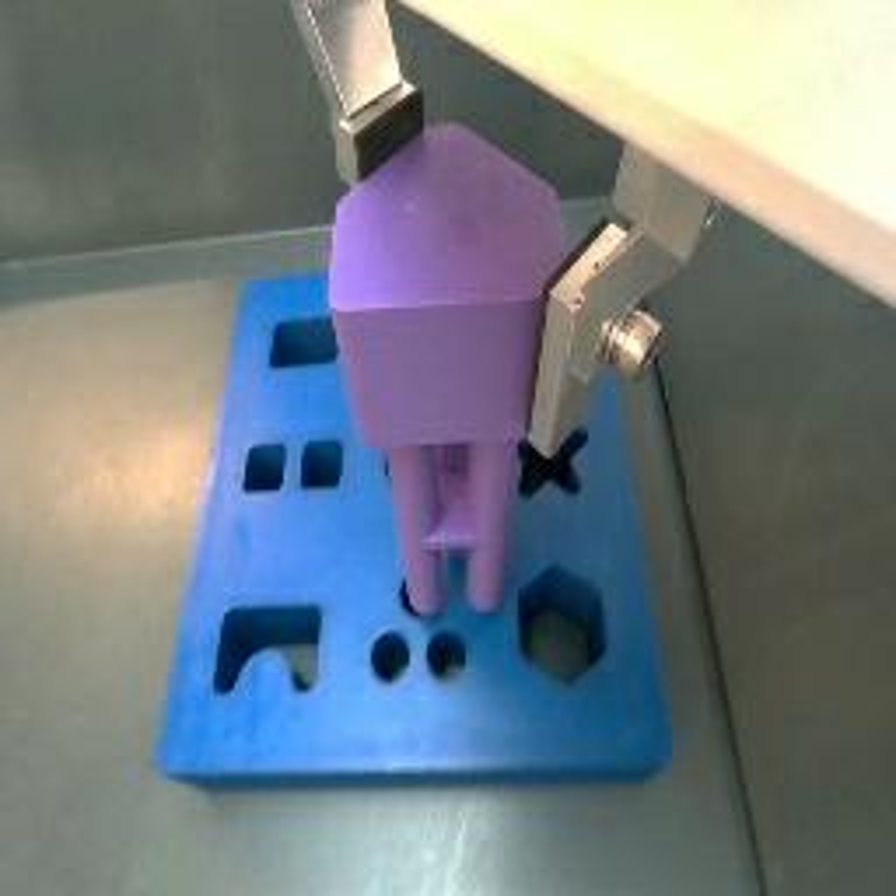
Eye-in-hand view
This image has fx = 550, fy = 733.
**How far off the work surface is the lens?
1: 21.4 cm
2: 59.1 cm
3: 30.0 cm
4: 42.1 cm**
3

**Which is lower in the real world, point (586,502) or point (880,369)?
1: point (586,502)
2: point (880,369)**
1

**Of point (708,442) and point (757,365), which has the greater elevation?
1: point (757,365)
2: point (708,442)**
1

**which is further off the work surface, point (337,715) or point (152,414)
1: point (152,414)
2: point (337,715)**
2

